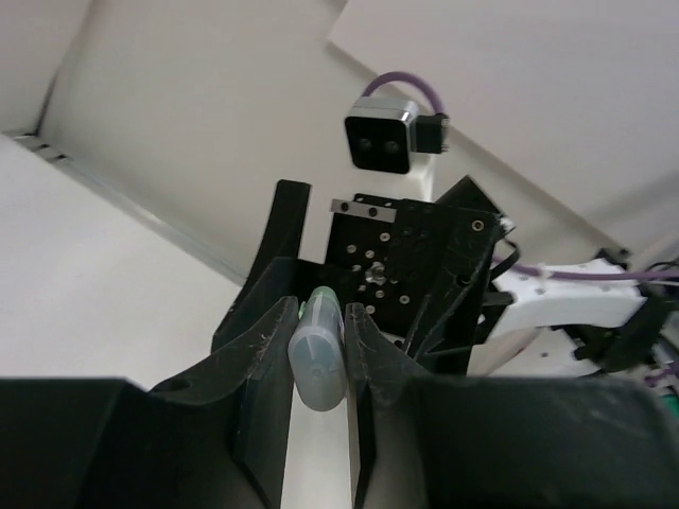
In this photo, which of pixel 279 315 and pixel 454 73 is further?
pixel 454 73

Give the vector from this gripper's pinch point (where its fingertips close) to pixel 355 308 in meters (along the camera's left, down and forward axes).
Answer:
(-0.012, -0.002, -0.016)

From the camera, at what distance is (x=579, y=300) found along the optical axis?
0.411 meters

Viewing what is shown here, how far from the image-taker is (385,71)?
2.154 feet

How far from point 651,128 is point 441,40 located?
380 mm

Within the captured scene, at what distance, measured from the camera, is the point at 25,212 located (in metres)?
0.548

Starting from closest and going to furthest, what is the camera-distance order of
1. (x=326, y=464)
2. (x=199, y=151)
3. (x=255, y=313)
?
1. (x=255, y=313)
2. (x=326, y=464)
3. (x=199, y=151)

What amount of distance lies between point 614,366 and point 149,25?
0.816m

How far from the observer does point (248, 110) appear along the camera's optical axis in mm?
715

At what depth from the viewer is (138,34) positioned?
657 millimetres

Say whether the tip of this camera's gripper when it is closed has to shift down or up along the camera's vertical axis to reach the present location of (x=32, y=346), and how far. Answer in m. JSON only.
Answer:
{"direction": "down", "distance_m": 0.073}

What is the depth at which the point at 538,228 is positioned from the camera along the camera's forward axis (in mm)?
789

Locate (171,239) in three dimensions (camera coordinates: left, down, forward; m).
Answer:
(0.287, -0.038, 0.723)

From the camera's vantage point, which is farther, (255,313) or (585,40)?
(585,40)

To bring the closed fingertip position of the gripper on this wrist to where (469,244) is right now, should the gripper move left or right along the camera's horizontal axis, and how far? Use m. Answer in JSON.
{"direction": "right", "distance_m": 0.077}

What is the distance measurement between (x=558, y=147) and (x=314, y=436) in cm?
61.1

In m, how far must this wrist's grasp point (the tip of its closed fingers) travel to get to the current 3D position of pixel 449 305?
0.083

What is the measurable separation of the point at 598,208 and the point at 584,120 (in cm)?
16.8

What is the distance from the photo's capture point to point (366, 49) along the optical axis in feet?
2.106

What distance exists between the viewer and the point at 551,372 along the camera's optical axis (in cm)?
50.5

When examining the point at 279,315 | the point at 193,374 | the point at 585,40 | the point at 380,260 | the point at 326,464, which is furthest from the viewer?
the point at 585,40

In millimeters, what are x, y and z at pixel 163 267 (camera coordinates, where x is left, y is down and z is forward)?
(269, 11, 646)

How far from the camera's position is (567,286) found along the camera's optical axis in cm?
40.6

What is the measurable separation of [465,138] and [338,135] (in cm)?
21.8

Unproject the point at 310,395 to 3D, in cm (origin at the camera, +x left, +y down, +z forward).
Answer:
(0.7, 3.8, 11.6)

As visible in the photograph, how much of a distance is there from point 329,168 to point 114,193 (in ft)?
1.268

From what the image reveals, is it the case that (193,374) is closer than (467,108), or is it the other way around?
(193,374)
